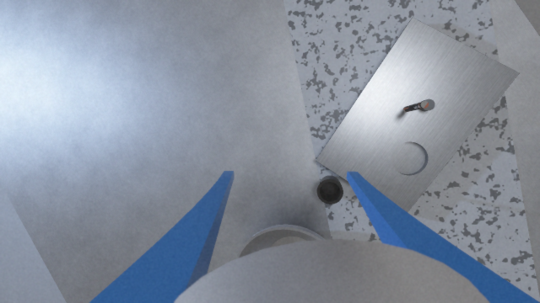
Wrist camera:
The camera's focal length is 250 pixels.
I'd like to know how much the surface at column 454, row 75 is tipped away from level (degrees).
0°
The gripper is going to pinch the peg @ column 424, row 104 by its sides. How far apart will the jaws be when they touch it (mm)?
7 millimetres
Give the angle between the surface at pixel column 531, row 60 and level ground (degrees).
0°
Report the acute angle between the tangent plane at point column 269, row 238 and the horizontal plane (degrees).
46°
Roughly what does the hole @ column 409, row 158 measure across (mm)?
44 millimetres
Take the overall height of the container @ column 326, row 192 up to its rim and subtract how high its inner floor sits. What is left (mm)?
32 millimetres
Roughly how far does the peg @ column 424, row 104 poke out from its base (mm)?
66 millimetres
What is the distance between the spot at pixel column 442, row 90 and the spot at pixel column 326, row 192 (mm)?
196 millimetres
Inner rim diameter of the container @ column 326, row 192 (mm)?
27 millimetres
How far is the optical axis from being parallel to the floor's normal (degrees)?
14°
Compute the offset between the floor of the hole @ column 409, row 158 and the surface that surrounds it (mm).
10 millimetres
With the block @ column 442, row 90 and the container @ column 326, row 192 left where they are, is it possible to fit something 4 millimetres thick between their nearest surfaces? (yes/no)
yes
